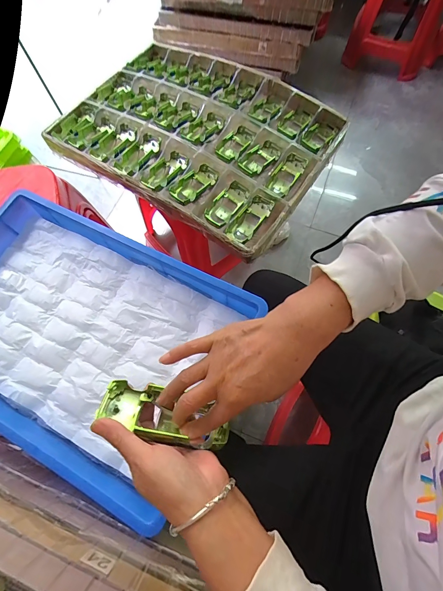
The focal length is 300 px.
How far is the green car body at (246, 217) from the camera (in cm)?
66.0
